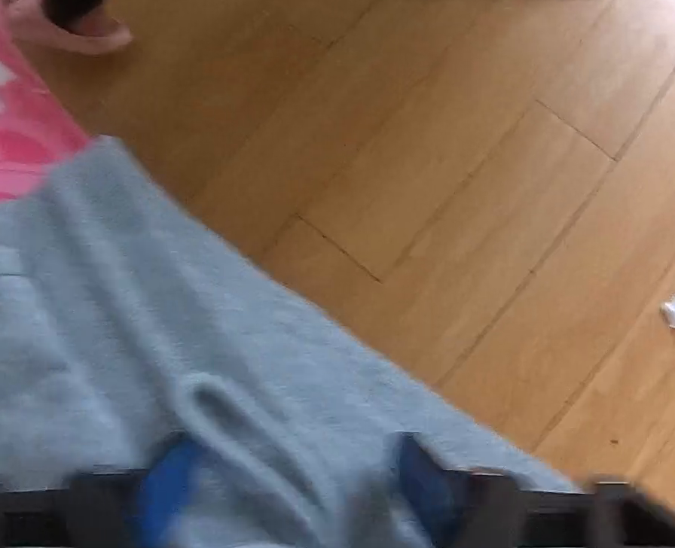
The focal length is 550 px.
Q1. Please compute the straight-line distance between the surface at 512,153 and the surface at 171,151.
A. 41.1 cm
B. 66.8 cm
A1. A. 41.1 cm

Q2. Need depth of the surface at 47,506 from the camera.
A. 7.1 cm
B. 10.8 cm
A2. A. 7.1 cm

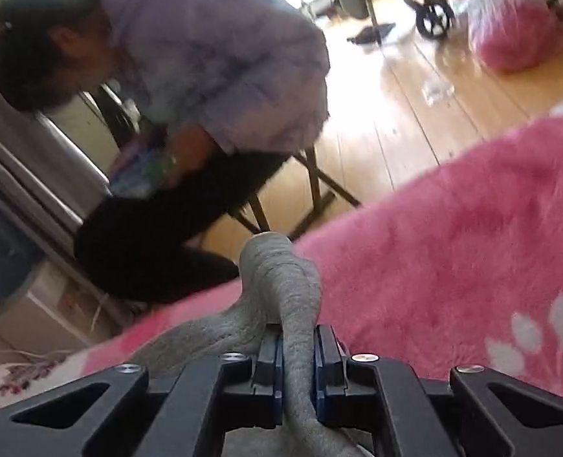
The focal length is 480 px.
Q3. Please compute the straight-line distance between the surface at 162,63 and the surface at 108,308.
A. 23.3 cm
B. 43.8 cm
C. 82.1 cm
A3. C. 82.1 cm

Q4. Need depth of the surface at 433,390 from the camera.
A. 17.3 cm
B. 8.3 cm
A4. B. 8.3 cm

